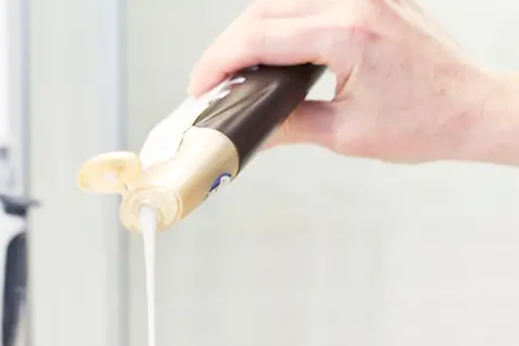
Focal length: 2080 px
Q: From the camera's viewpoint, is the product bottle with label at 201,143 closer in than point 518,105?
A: yes
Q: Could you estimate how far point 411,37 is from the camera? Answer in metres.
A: 1.008 m
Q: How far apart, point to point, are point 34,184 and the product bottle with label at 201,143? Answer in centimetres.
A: 43.8 cm
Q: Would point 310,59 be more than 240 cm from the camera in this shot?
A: no
